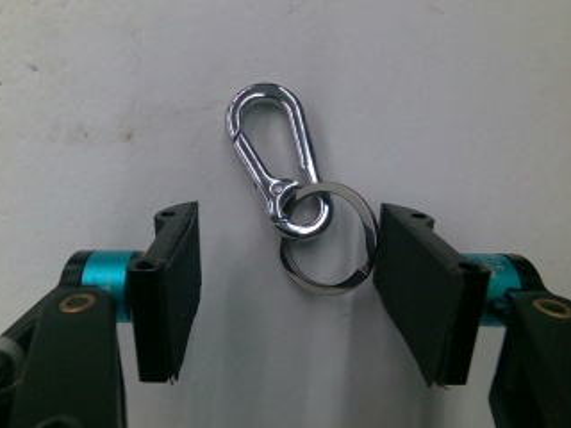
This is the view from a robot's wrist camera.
Is the spot at (256, 266) less than 0.047 m out from the lens? -> No
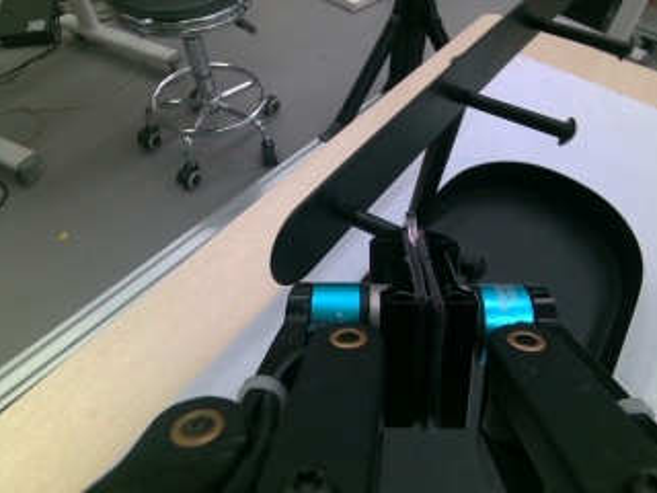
Is the spot at (522, 66) less than 0.7 m out from the lens? -> Yes
